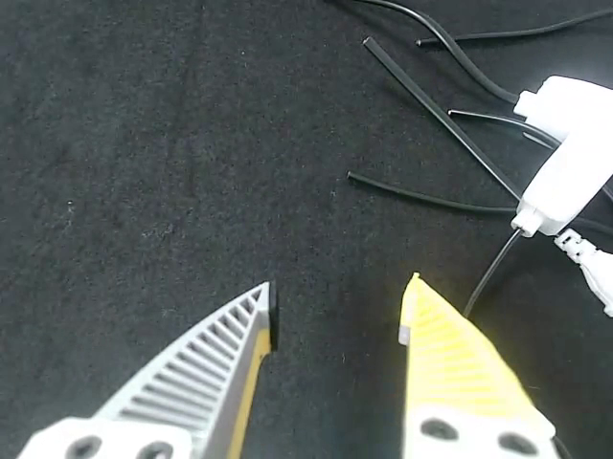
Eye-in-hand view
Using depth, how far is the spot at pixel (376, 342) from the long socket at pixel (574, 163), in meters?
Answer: 0.104m.
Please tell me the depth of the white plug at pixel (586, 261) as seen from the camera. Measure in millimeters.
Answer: 185mm.
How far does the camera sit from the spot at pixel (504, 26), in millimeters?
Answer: 238mm.
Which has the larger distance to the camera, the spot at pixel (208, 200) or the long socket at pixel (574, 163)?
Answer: The spot at pixel (208, 200).
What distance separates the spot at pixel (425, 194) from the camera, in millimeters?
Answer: 204mm.
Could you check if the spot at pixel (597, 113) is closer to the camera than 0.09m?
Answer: No.
